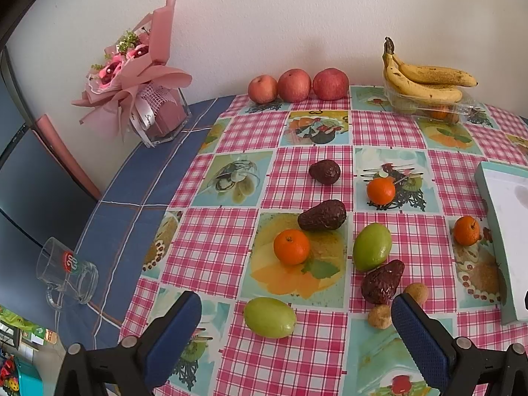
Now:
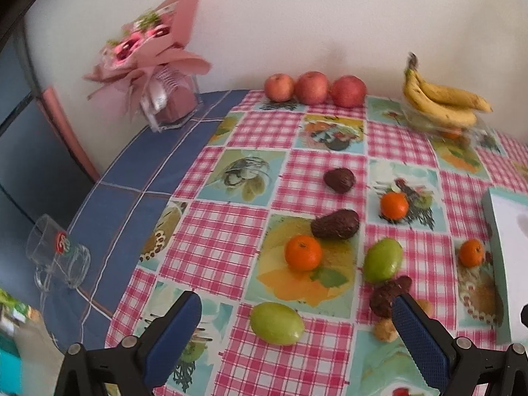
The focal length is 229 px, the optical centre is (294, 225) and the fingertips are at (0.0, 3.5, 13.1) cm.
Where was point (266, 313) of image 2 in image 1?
[257, 308]
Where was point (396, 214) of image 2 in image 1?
[383, 199]
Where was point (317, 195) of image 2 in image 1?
[304, 189]
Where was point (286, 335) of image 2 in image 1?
[278, 328]
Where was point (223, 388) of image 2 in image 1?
[225, 384]
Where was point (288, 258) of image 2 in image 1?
[277, 253]
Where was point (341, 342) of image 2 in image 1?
[336, 332]
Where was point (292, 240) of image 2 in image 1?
[280, 235]
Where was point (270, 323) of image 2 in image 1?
[261, 318]
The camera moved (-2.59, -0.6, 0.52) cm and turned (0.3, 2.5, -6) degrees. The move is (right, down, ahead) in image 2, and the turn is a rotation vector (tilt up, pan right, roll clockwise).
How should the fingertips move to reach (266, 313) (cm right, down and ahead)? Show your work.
In image 1: (257, 308)
Lens distortion: small
Without the rotation = (257, 308) rotated by (-0.3, -2.5, 6) degrees = (238, 305)
Parallax in x = 238 - 266 = -28 px
Pixels from centre = 238 - 294 = -56 px
Depth = (focal length × move right - pixels from centre × move ahead) / parallax = (229 × (-2.59) - (-56) × 0.52) / (-28) = (-593.11 - (-29.12)) / (-28) = -563.99 / (-28) = 20.1 cm
Right of the camera ≈ -2.6 cm
Down from the camera ≈ 8.1 cm
Offset = (right, down, depth) - fingertips = (-2.6, 8.1, 20.1) - (0.0, 3.5, 13.1) = (-2.6, 4.6, 7.0) cm
If I closed now, would that point be between the fingertips? no
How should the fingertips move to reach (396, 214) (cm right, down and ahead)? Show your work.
In image 1: (383, 199)
Lens distortion: too large to triangulate
Depth ≈ 26.3 cm
Right of the camera ≈ 12.6 cm
Down from the camera ≈ -1.3 cm
Offset = (right, down, depth) - fingertips = (12.6, -1.3, 26.3) - (0.0, 3.5, 13.1) = (12.6, -4.8, 13.2) cm
If I closed now, would that point be between the fingertips? no
